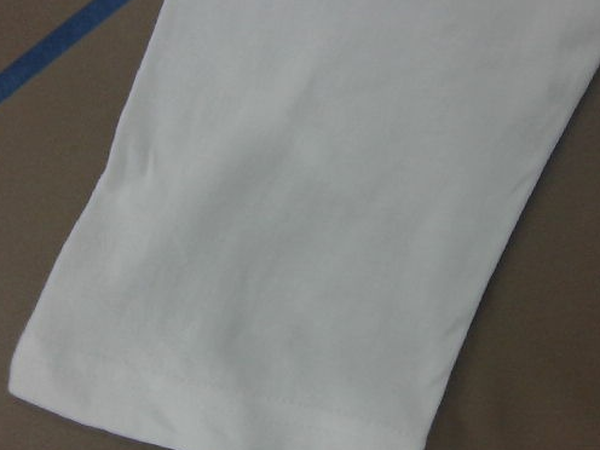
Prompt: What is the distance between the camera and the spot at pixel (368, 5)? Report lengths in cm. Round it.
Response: It's roughly 20 centimeters from the lens.

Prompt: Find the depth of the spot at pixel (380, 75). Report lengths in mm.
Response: Somewhere near 192 millimeters.

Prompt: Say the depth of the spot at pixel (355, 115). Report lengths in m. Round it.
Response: The spot at pixel (355, 115) sits about 0.19 meters away.

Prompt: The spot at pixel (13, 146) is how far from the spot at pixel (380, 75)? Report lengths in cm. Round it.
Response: Around 13 centimeters.

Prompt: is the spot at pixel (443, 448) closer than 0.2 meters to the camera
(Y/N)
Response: Y

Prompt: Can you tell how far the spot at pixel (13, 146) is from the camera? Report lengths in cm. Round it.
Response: Estimated at 20 centimeters.

